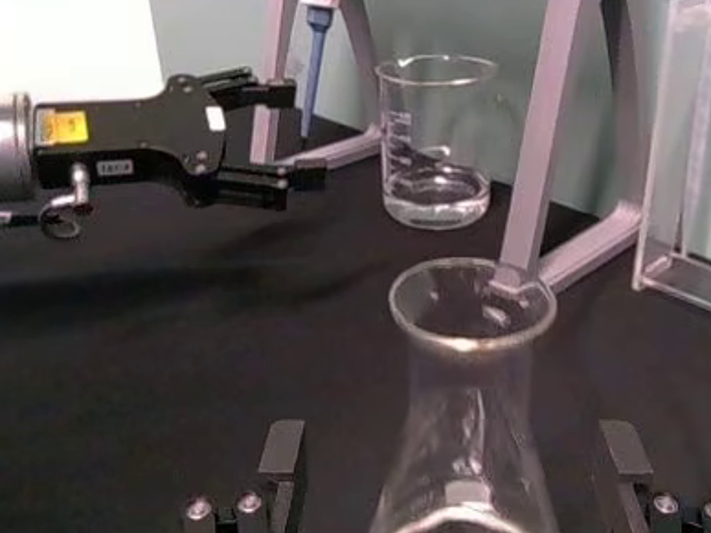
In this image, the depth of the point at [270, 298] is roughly 48.5 cm.
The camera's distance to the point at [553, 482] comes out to 33.5 cm.
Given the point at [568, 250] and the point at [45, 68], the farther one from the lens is the point at [45, 68].
